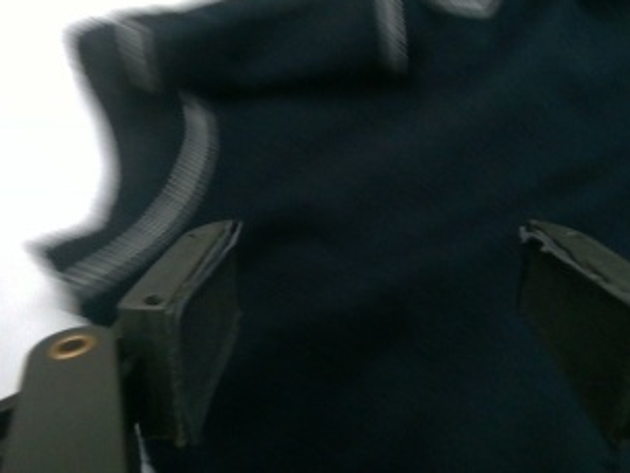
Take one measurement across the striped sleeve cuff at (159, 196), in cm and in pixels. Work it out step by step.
Real size ~ 9.5 cm
Endpoints: (85, 302), (215, 117)
Size in the image = sqrt((215 - 85)**2 + (302 - 117)**2) = 226 px
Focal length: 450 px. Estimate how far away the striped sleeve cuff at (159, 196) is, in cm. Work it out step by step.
Depth = focal length * real size / size in the image = 450 * 9.5 / 226 = 18.9 cm
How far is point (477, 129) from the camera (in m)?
0.206
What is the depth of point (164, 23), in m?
0.196
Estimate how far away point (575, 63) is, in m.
0.232
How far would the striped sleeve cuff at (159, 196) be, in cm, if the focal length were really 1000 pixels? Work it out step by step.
Depth = focal length * real size / size in the image = 1000 * 9.5 / 226 = 42.0 cm
